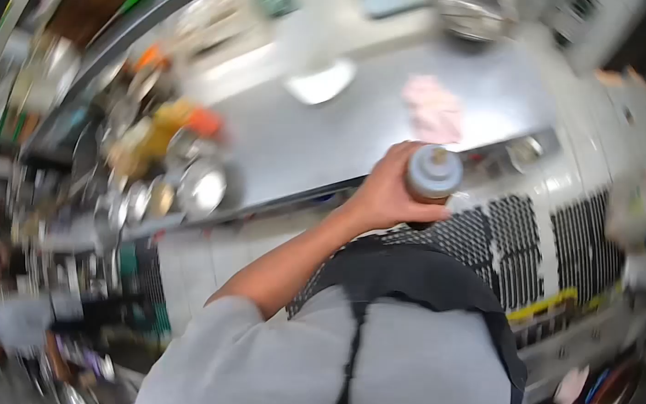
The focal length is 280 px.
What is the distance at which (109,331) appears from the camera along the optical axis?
66.03 inches

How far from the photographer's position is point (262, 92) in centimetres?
78.3

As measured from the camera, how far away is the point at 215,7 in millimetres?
774

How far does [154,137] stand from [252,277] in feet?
1.89

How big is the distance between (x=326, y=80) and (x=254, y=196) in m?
0.39

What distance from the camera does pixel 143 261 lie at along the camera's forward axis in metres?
1.84

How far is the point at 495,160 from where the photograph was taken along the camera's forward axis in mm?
1113

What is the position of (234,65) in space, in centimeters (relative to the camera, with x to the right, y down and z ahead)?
(-27.8, -44.2, 80.2)

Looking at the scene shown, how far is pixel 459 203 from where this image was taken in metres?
1.34

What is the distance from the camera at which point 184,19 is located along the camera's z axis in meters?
0.78

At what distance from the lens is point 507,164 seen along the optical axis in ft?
3.81

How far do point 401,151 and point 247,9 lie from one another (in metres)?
0.80

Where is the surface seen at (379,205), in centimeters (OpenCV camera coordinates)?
(7.3, 0.5, 35.9)

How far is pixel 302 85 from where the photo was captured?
2.204 ft

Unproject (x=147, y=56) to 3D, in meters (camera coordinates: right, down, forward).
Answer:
(-0.641, -0.544, 0.799)

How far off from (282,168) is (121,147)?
0.51 m

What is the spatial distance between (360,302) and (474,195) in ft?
4.39

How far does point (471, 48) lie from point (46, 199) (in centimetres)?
270.3
